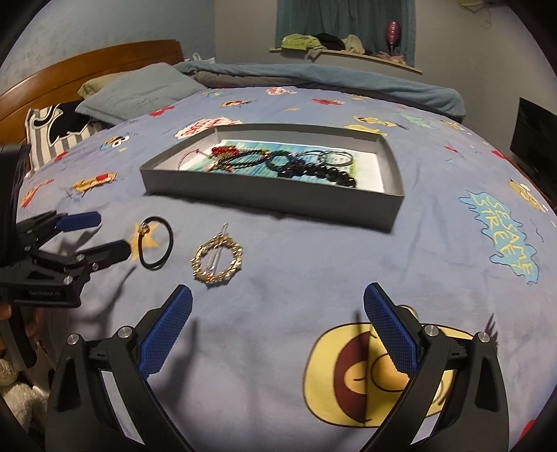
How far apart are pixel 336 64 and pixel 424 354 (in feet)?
7.913

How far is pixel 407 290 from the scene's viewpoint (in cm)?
12.4

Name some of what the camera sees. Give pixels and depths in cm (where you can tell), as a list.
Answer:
- silver charm (157, 247): 17.2 cm
- grey shallow box (272, 193): 18.0 cm
- gold ring-shaped hair clip (217, 261)

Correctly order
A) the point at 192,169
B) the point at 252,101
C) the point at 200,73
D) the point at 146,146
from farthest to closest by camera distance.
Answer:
1. the point at 200,73
2. the point at 252,101
3. the point at 146,146
4. the point at 192,169

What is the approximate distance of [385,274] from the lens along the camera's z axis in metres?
0.135

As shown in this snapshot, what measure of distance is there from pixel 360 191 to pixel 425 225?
8.5 cm

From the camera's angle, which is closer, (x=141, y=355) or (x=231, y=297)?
(x=141, y=355)

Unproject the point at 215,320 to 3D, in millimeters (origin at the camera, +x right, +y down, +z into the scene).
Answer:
(-38, 59, 124)

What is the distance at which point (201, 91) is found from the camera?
39.04 inches

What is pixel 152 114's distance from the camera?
0.618m

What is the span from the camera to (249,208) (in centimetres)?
19.7

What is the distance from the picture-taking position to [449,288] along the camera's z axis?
4.59 inches

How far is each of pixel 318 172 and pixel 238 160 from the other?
0.385ft

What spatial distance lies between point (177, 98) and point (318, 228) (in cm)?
106.3

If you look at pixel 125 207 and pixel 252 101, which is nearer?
pixel 125 207

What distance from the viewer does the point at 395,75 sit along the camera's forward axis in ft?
4.956

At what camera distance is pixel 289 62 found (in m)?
1.758

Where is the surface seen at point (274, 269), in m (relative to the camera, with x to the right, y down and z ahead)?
(-0.001, 0.028, 0.144)
